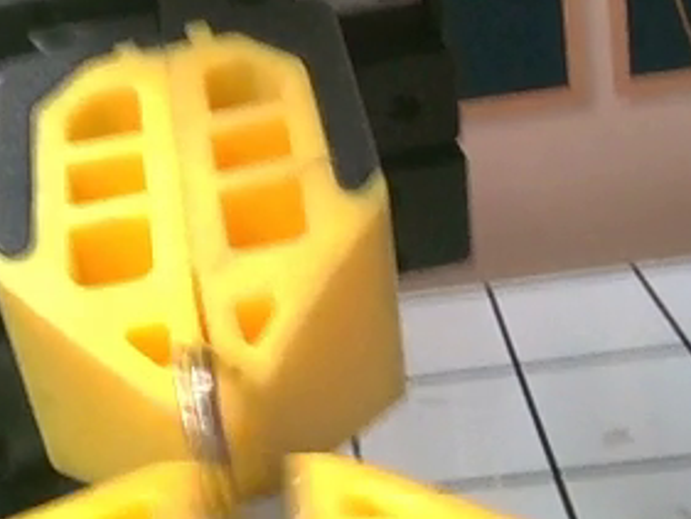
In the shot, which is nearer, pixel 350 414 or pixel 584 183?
pixel 350 414

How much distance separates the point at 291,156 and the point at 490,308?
56.5 centimetres

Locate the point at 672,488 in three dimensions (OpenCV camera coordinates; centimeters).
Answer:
(15.6, 10.8, 50.2)

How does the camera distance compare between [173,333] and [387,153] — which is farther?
[387,153]

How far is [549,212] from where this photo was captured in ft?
2.49

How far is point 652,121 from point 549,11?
0.11 meters

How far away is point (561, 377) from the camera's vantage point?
0.59 meters

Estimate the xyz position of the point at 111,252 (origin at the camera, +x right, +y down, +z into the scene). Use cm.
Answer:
(-2.9, -0.1, 12.1)

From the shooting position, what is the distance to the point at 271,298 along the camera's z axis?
0.11 meters

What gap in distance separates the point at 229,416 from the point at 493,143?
25.77 inches

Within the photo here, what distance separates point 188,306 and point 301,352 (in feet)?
0.05

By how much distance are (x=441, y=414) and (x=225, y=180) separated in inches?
18.50

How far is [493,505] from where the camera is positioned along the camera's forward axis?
50.6 cm

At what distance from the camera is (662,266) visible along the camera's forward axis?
0.70 metres

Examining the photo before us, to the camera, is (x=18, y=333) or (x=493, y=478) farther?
(x=493, y=478)

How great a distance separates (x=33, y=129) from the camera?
0.13 meters

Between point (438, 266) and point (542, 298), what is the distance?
0.50 meters

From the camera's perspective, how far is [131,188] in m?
0.13

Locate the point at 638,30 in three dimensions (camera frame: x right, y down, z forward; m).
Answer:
(0.209, -0.165, 0.710)

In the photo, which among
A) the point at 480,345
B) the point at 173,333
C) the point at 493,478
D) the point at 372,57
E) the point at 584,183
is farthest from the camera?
the point at 584,183

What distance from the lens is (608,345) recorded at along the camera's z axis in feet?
2.04

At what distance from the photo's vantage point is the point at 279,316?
4.33 inches

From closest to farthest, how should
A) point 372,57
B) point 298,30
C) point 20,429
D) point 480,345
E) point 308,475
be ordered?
point 308,475 < point 298,30 < point 372,57 < point 20,429 < point 480,345
